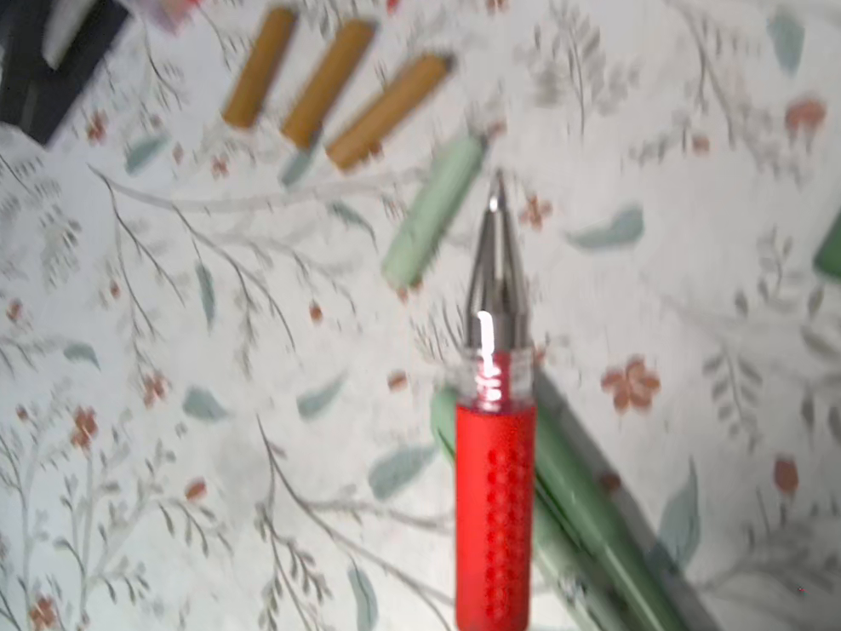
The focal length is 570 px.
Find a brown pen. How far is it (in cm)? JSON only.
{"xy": [425, 72], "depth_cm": 22.4}
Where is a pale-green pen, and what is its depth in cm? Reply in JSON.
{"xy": [566, 566], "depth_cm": 16.1}
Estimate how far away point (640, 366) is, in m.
0.177
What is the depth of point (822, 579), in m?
0.147
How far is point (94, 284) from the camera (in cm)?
29.2
